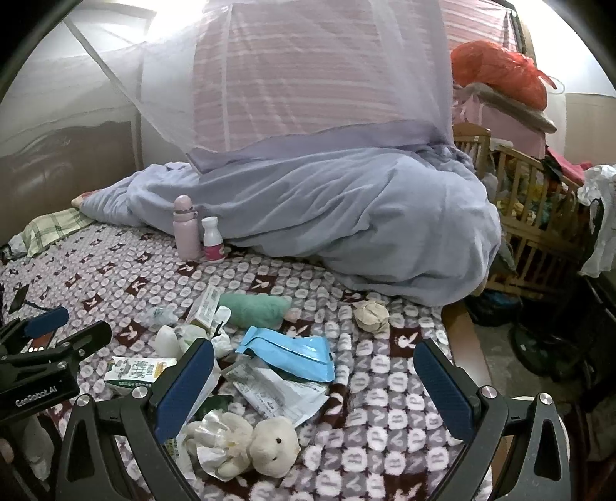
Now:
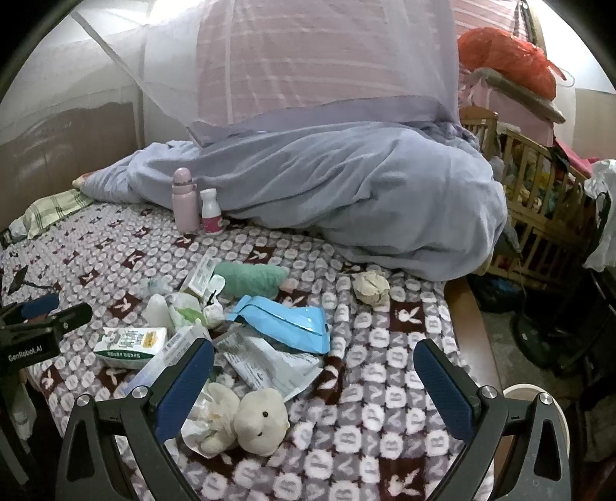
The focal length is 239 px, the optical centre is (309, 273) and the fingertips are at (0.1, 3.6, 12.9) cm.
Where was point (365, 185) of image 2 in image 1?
[364, 217]
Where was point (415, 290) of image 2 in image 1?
[413, 316]
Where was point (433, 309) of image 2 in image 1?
[431, 333]
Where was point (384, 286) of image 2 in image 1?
[384, 315]
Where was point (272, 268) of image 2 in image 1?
[276, 299]
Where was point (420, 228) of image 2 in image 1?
[417, 257]
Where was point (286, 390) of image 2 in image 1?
[295, 416]
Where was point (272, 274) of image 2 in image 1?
[276, 305]
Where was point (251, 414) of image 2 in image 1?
[265, 441]
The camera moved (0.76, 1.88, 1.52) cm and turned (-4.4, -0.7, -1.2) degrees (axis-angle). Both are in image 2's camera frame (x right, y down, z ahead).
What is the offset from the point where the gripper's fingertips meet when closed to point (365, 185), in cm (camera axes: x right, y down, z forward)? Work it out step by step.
In image 1: (364, 217)
Lens distortion: too large to triangulate
Depth ≈ 32.4 cm
Right of the camera ≈ 8.2 cm
Down from the camera ≈ -12.8 cm
From the fingertips = (right, down, depth) − fingertips = (8.2, -12.8, 32.4) − (0.1, 3.6, 12.9) = (8.1, -16.4, 19.5) cm
Would closing now pinch that exact spot? no
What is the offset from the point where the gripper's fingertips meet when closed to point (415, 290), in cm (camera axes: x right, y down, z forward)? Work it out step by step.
In image 1: (413, 316)
Lens distortion: too large to triangulate
Depth ≈ 33.3 cm
Right of the camera ≈ 15.8 cm
Down from the camera ≈ 2.5 cm
From the fingertips = (right, down, depth) − fingertips = (15.8, 2.5, 33.3) − (0.1, 3.6, 12.9) = (15.7, -1.1, 20.4) cm
Would closing now pinch that exact spot? no
